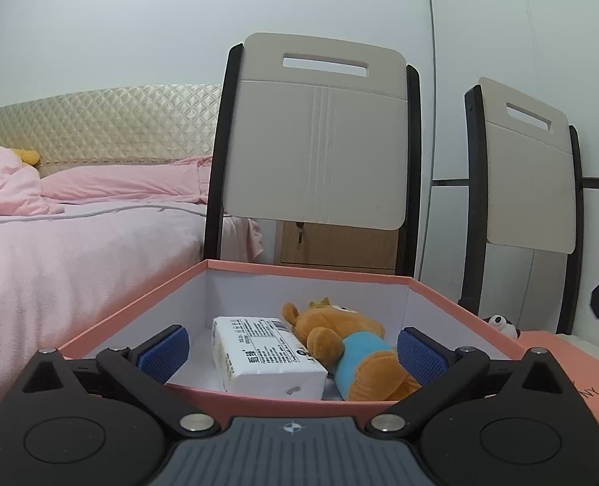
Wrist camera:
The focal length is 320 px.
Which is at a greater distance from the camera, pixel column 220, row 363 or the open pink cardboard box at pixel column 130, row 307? pixel column 220, row 363
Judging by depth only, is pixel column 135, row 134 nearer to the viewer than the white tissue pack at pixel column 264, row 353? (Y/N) N
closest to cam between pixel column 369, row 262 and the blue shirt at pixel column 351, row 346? the blue shirt at pixel column 351, row 346
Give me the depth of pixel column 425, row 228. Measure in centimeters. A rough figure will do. around 143 cm
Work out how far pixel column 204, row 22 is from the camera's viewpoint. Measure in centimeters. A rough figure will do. around 121 cm
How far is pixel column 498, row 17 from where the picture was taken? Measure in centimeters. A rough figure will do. around 79 cm
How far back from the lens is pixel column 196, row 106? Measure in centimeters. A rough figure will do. around 119 cm
